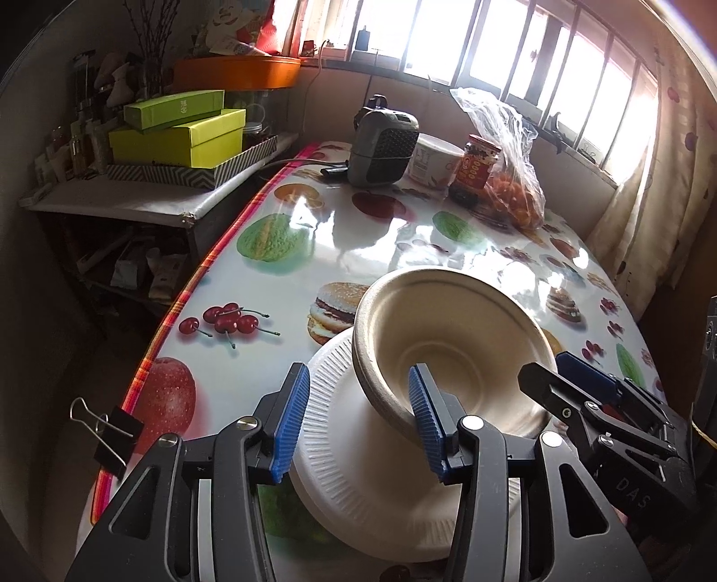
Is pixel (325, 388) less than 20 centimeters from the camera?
Yes
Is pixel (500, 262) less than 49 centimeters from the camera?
Yes
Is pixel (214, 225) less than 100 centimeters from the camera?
Yes
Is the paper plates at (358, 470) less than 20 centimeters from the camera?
Yes
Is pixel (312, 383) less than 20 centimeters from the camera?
Yes
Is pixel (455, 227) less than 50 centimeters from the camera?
Yes
